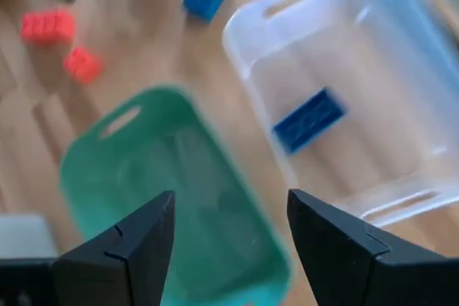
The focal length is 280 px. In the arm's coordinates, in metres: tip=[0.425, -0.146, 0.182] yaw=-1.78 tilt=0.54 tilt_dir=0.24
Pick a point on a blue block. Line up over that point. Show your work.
Blue block: pixel (319, 113)
Where the gripper would land: (263, 193)
Offset right in the picture: about 0.055 m
Offset up in the picture: about 0.075 m
Picture right, in the arm's axes = (cos(yaw), sin(yaw)) = (cos(-1.78), sin(-1.78)) = (-0.208, -0.978)
Picture up, in the arm's axes = (-sin(yaw), cos(yaw)) = (0.978, -0.208)
Move = offset right * picture right + offset up * picture up = 0.055 * (-0.208, -0.978) + 0.075 * (0.978, -0.208) = (0.062, -0.069) m
Goal = tip + move = (0.425, -0.146) + (0.062, -0.069) = (0.487, -0.215) m
Distance to move = sqrt(0.062^2 + (-0.069)^2) = 0.093 m
Lined up before the move (within 0.02 m)? 0.093 >= 0.02, so no
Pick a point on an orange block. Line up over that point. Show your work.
Orange block: pixel (82, 64)
Where the gripper would land: (263, 193)
Offset right in the picture: about -0.204 m
Offset up in the picture: about 0.151 m
Picture right, in the arm's axes = (cos(yaw), sin(yaw)) = (cos(-1.78), sin(-1.78)) = (-0.208, -0.978)
Picture up, in the arm's axes = (-sin(yaw), cos(yaw)) = (0.978, -0.208)
Move = offset right * picture right + offset up * picture up = -0.204 * (-0.208, -0.978) + 0.151 * (0.978, -0.208) = (0.190, 0.168) m
Goal = tip + move = (0.425, -0.146) + (0.190, 0.168) = (0.615, 0.022) m
Distance to move = sqrt(0.190^2 + 0.168^2) = 0.254 m
Lined up before the move (within 0.02 m)? 0.254 >= 0.02, so no
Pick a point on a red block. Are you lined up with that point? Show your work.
Red block: pixel (48, 25)
Where the gripper would land: (263, 193)
Offset right in the picture: about -0.256 m
Offset up in the picture: about 0.207 m
Picture right, in the arm's axes = (cos(yaw), sin(yaw)) = (cos(-1.78), sin(-1.78)) = (-0.208, -0.978)
Picture up, in the arm's axes = (-sin(yaw), cos(yaw)) = (0.978, -0.208)
Move = offset right * picture right + offset up * picture up = -0.256 * (-0.208, -0.978) + 0.207 * (0.978, -0.208) = (0.256, 0.207) m
Goal = tip + move = (0.425, -0.146) + (0.256, 0.207) = (0.681, 0.061) m
Distance to move = sqrt(0.256^2 + 0.207^2) = 0.329 m
Lined up (within 0.02 m)? 0.329 >= 0.02, so no
